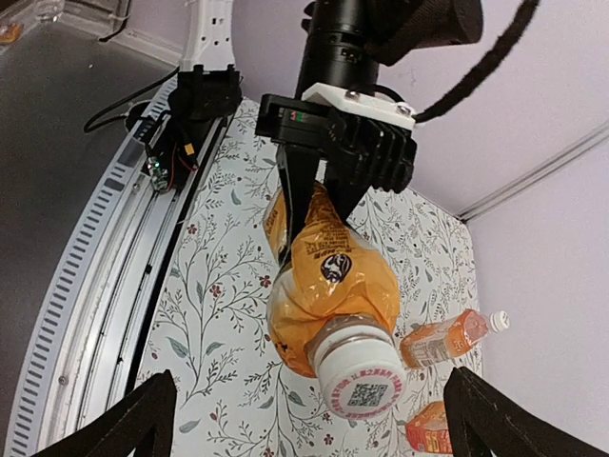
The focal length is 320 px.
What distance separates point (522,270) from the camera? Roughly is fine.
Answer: around 67 centimeters
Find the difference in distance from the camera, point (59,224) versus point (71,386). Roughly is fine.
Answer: around 6 centimeters
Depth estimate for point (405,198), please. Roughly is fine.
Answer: around 74 centimeters
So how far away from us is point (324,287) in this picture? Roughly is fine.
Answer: around 12 centimeters
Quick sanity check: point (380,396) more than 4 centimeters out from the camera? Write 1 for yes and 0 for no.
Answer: 1
